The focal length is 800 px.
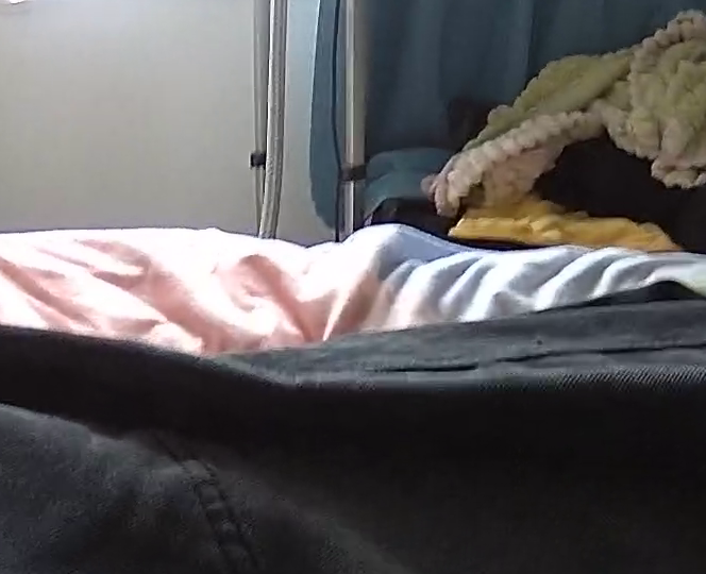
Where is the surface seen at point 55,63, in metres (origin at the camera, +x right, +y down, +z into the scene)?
(-0.622, -0.487, 1.561)

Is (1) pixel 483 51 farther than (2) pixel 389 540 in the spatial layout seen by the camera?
Yes

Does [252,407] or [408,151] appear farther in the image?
[408,151]

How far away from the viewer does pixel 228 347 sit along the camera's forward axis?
0.401 m

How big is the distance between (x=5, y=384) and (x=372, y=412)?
0.114m

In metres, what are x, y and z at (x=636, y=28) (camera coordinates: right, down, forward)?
(0.538, -0.518, 1.427)

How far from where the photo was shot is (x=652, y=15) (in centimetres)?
141.4

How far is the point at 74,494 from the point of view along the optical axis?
18.3cm

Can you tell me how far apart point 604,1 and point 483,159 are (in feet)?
1.676

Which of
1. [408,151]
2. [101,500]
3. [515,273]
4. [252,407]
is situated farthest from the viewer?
[408,151]

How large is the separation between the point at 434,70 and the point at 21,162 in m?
0.890

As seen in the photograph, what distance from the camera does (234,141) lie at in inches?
62.23

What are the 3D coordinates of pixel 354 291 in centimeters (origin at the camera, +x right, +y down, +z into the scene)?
(0.1, 0.3, 43.8)

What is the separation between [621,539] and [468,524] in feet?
0.141

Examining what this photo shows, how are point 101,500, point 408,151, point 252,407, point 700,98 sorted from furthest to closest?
point 408,151 → point 700,98 → point 252,407 → point 101,500

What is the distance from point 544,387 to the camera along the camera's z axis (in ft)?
0.684

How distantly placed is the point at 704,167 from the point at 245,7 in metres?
0.916

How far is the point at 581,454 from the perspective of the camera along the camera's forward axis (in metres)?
0.208

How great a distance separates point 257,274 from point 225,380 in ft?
0.750

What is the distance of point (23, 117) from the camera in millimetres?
1597

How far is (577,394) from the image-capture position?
20.7 centimetres

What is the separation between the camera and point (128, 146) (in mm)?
1601

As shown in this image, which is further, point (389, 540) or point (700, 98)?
point (700, 98)
